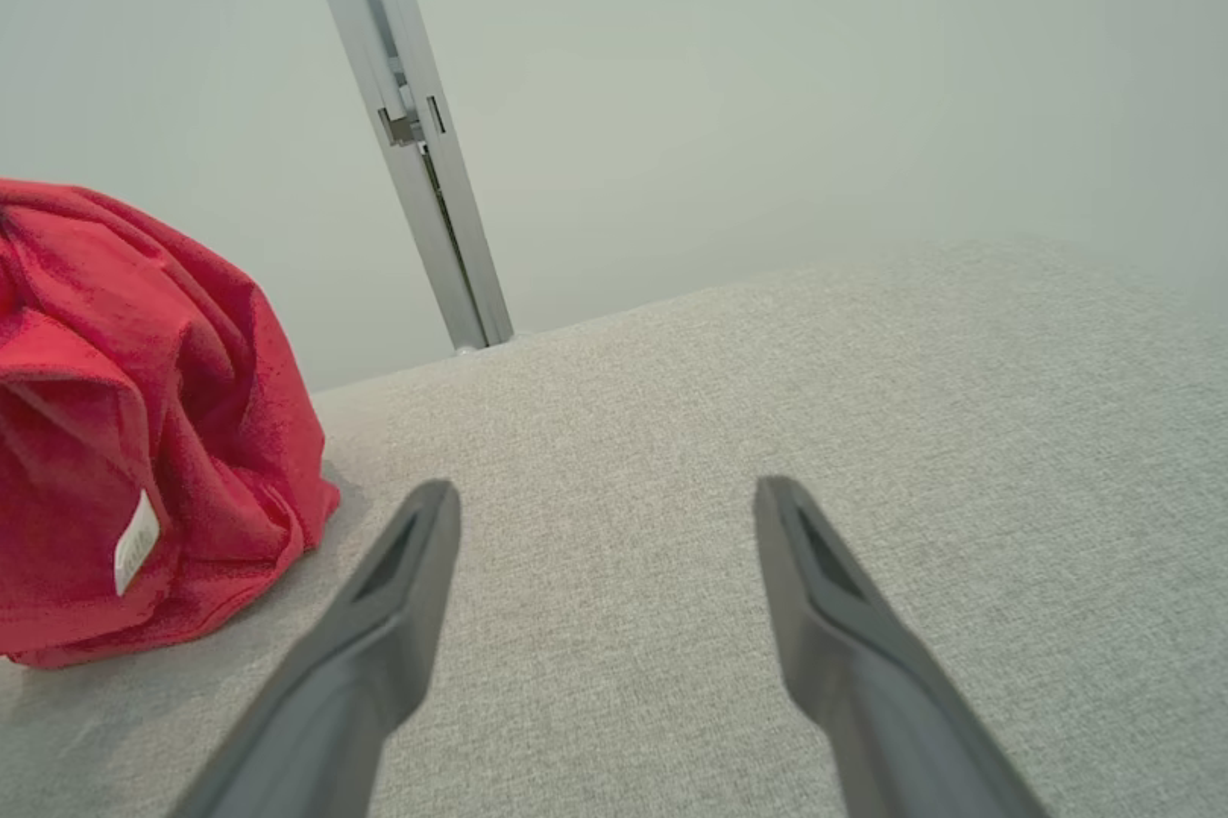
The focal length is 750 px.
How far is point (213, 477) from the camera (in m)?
0.287
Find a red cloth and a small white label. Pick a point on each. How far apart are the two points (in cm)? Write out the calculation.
Red cloth: at (97, 343), depth ≈ 25.0 cm
Small white label: at (144, 530), depth ≈ 26.6 cm
Difference in the image plane ≈ 6.5 cm
Depth difference = 26.6 - 25.0 = 1.6 cm
Straight-line distance = √(difference in the image plane² + depth difference²) = √(6.5² + 1.6²) = 6.7 cm
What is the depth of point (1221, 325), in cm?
35.5
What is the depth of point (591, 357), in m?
0.459
